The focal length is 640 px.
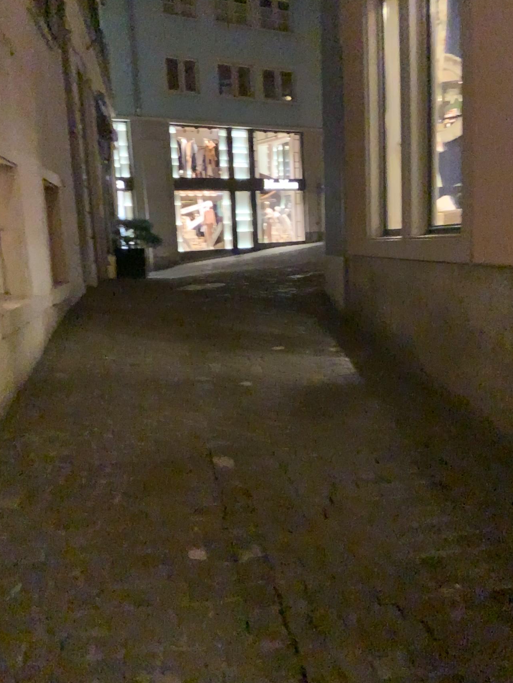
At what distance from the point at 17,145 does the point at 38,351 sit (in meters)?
1.53

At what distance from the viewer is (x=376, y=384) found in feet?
13.5

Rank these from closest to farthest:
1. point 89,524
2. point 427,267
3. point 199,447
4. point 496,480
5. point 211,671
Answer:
point 211,671, point 89,524, point 496,480, point 199,447, point 427,267

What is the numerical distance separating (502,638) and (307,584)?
63 centimetres

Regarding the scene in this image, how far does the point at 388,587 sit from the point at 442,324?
6.58ft

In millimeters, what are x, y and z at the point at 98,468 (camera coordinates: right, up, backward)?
(-770, -616, -3123)

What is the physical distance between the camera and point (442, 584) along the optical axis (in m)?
2.15

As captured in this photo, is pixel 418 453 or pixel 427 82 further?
pixel 427 82

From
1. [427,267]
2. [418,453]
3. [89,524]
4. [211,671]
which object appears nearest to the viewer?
[211,671]

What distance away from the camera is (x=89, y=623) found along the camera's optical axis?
204 centimetres

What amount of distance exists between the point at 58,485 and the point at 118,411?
0.95m

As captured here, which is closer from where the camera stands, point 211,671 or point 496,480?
point 211,671

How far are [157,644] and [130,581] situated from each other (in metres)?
0.34

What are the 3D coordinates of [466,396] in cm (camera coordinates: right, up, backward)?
(116, -30, -351)

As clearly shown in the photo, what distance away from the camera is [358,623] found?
6.56 ft

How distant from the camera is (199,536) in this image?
253cm

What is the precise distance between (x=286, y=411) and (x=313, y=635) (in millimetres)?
1892

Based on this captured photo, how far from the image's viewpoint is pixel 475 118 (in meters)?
3.27

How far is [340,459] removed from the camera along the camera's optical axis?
313 centimetres

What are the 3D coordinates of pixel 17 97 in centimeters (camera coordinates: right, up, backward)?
(-174, 178, -461)

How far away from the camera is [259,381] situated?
4.35 metres

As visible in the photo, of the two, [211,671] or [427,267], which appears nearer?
[211,671]

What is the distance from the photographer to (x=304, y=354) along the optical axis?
193 inches
